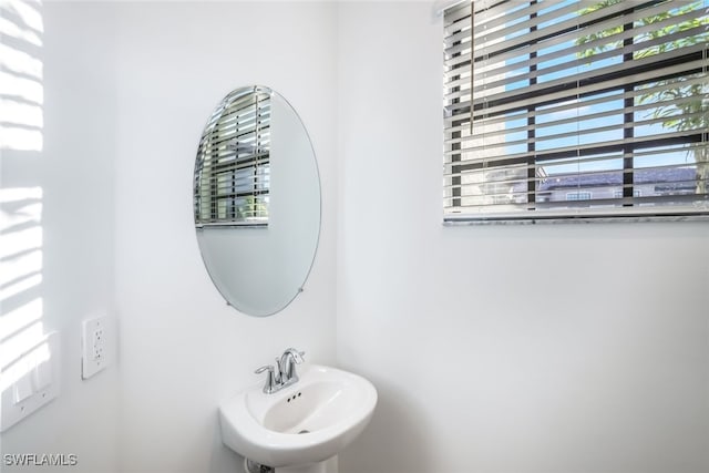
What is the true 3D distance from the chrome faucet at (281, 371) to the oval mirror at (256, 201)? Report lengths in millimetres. About 538 mm apart.
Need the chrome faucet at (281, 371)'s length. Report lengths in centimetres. I'd guess 17.2 cm.
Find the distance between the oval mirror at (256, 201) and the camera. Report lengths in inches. The oval mirror at (256, 201) sits about 48.2 in away.
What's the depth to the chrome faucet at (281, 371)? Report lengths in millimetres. 1226 mm, roughly.
